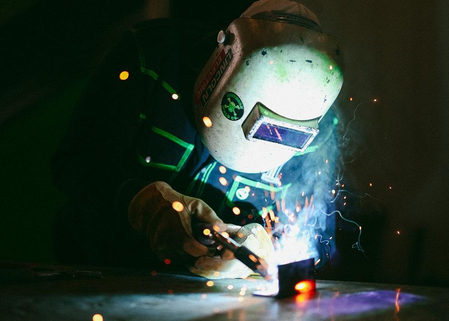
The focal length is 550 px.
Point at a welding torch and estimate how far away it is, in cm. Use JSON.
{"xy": [230, 245], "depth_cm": 87.1}
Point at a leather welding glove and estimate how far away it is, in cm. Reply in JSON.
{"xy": [172, 222], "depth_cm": 93.2}
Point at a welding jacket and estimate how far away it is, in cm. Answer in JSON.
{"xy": [154, 150], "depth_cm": 108.8}
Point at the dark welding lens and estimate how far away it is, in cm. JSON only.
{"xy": [282, 135], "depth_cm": 93.1}
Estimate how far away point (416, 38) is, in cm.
104.3
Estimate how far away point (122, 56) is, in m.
1.082
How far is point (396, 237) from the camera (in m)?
1.091
